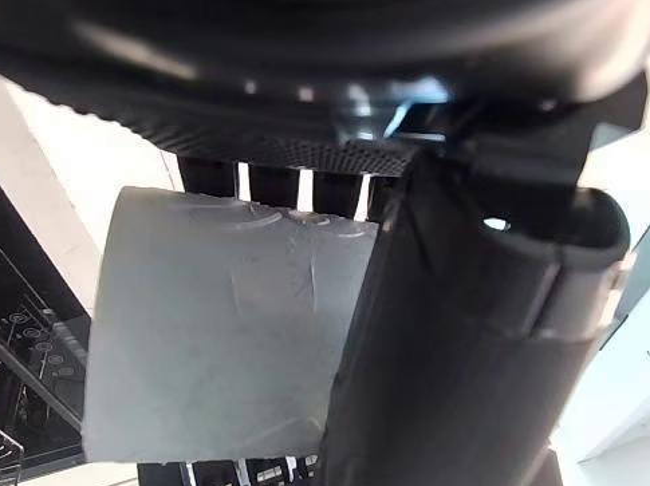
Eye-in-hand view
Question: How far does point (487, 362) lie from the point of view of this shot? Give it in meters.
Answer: About 0.059 m.

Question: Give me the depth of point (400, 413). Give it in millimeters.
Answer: Estimated at 68 mm.

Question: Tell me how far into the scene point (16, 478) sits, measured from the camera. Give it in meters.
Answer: Looks like 0.640 m.

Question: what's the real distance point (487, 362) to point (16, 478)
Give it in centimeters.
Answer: Best guess: 85.0 cm.

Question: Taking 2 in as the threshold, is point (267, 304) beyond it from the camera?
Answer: yep

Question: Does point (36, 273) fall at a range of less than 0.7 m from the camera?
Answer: yep

